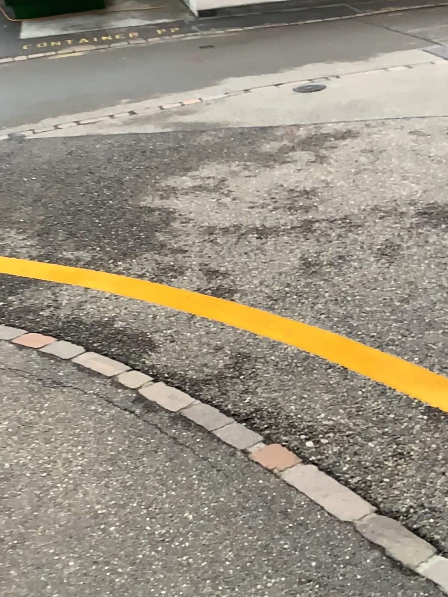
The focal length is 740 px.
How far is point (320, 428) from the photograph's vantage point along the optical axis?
7.60 feet

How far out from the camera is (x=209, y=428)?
236 cm

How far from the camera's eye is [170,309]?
3.13 m

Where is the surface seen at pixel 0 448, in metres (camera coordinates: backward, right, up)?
(-2.36, -0.71, -0.48)

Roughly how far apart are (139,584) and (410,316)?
5.00ft

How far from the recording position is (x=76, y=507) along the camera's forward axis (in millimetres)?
2077

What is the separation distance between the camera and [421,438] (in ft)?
7.27

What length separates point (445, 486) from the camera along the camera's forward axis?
79.4 inches

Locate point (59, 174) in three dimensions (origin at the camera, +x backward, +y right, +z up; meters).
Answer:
(-5.03, -1.11, 0.85)

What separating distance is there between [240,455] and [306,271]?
51.0 inches

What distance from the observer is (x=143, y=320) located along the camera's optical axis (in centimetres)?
308

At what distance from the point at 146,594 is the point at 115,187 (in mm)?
3266

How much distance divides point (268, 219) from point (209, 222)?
1.06ft

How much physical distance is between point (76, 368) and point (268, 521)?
1091 millimetres

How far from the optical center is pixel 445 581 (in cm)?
171

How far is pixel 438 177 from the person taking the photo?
13.8 feet

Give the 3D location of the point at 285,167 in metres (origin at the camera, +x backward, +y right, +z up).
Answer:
(-4.68, 0.39, 0.84)
